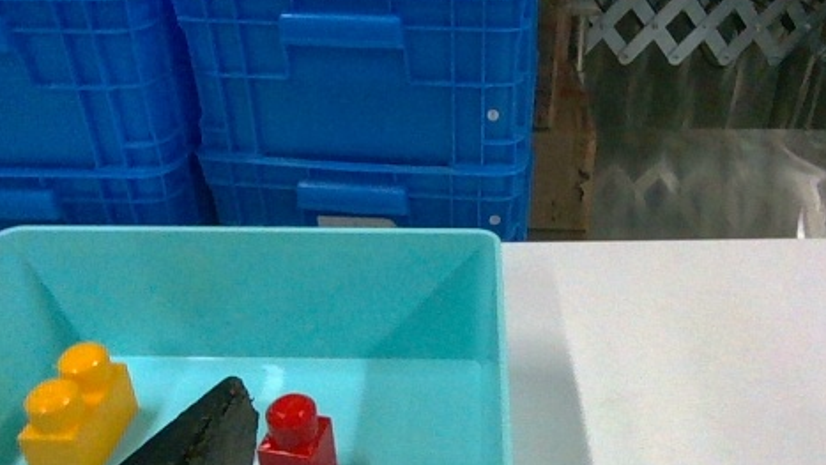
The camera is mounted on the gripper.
Which gripper-frame move puts the fingers right at the orange-yellow two-stud brick?
Answer:
22 cm left, 21 cm down, 19 cm forward
Do the fingers need to come up or go down in the wrist cam's view to aim at the small glossy red plastic block?
Answer:
down
How much lateral travel brings the tool tip in line with the small glossy red plastic block?
Answer:
10 cm left
